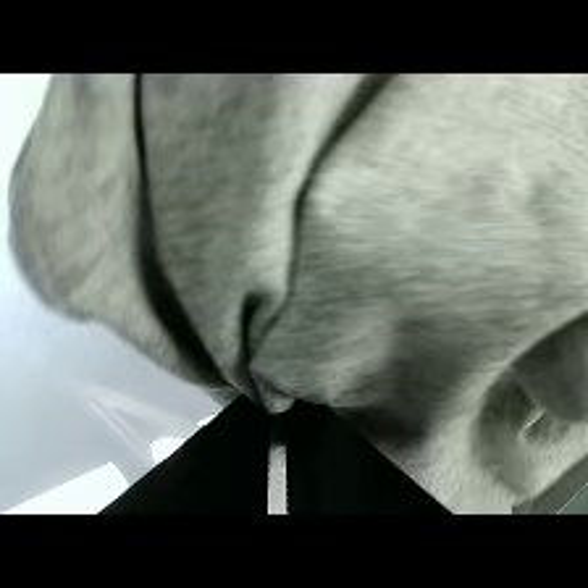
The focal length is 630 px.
The range from the camera to the point at <24, 339> is 17 centimetres.
In this image, the depth of the point at <64, 395> is roughly 19 centimetres.
The estimated distance from the point at <22, 363> to the point at <61, 402> is 2 centimetres.
The image puts the point at <22, 334> at a depth of 17 centimetres.
